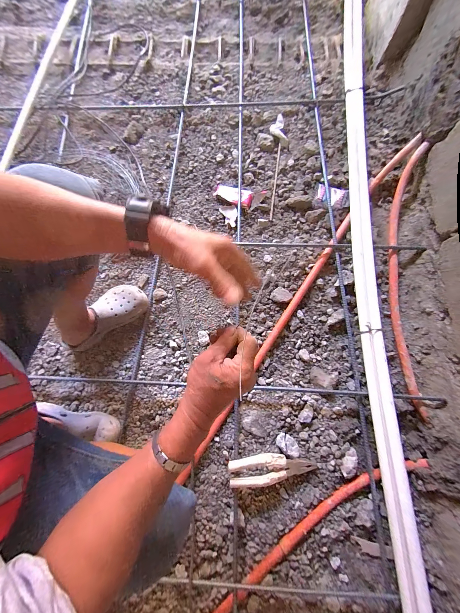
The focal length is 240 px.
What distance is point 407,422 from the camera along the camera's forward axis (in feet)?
1.957

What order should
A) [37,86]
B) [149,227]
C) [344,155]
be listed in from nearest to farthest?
[149,227]
[344,155]
[37,86]

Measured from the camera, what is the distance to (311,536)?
54.5 cm

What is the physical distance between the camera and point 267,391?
0.614m

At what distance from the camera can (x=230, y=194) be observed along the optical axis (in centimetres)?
73.7

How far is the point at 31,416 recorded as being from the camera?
28.6cm

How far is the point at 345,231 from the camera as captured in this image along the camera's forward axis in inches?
27.23

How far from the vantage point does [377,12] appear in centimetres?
75.6

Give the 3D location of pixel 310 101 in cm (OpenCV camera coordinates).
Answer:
(26.6, -68.3, 78.9)

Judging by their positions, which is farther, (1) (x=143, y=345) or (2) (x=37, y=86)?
(2) (x=37, y=86)

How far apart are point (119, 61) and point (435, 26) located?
0.963 metres

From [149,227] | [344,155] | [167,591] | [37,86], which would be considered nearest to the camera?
[149,227]

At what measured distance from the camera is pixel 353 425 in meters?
0.588

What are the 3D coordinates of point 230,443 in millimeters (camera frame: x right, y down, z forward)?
(2, 338, 584)

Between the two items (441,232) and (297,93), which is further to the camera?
(297,93)

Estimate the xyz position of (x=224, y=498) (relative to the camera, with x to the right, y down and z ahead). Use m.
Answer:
(-0.012, 0.464, 0.574)

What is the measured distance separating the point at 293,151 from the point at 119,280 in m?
0.681

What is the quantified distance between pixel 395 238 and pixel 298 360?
1.457ft

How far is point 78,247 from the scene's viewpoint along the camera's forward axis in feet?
0.881

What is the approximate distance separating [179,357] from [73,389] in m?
0.299

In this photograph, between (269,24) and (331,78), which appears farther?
(269,24)

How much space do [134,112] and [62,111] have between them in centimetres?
24.9

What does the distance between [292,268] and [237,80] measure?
28.05 inches
